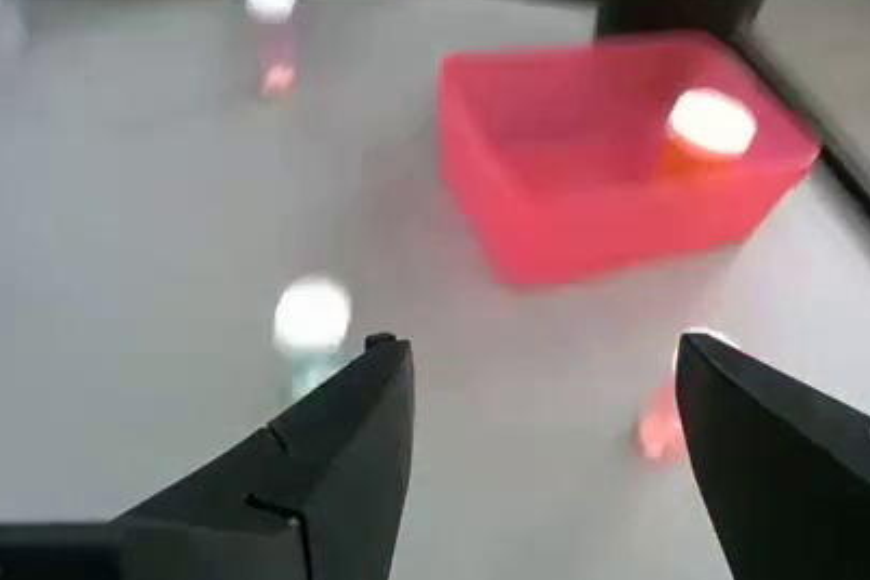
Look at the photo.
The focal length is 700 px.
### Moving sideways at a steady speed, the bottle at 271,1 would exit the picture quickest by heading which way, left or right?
Left.

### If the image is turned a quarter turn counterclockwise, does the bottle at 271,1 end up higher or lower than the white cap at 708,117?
Lower.

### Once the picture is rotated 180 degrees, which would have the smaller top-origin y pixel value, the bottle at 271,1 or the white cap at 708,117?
The white cap.

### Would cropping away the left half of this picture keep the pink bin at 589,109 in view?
Yes.

